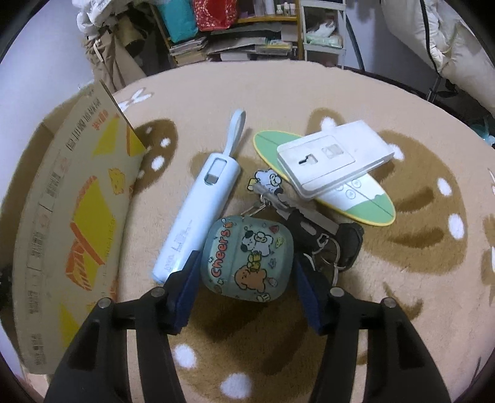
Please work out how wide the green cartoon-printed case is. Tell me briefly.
The span of the green cartoon-printed case from edge to edge is 0.055m.
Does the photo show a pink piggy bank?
no
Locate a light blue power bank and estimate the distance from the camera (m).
(x=201, y=210), 0.131m
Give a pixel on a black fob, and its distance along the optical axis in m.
(x=350, y=244), 0.119m
